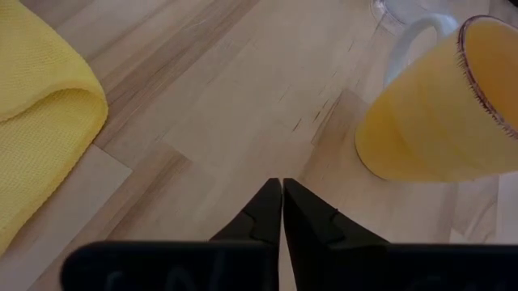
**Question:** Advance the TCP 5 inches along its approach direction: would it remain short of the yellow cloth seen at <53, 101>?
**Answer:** Nope

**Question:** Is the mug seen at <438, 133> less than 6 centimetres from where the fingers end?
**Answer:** Nope

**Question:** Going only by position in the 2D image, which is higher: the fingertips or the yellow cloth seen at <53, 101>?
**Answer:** The yellow cloth seen at <53, 101>

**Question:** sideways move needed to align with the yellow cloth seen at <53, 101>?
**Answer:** Left by 5.0 inches

